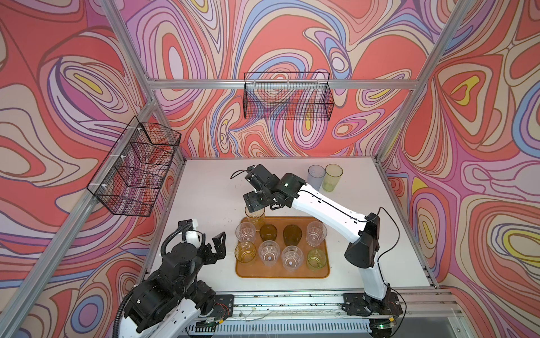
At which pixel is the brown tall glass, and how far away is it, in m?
(292, 233), 0.849 m
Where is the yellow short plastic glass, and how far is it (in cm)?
(245, 251), 87.0 cm
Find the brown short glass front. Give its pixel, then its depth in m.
(267, 231), 0.858 m
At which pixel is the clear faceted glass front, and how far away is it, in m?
(269, 251), 0.870 m
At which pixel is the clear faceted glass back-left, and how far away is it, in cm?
(246, 231), 91.2 cm
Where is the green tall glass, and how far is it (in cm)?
(333, 172), 98.3 cm
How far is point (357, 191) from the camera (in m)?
1.086
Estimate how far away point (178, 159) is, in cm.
122.7
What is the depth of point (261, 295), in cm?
78.3
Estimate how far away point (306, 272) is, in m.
0.828
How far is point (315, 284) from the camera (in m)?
0.801
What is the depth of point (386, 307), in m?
0.641
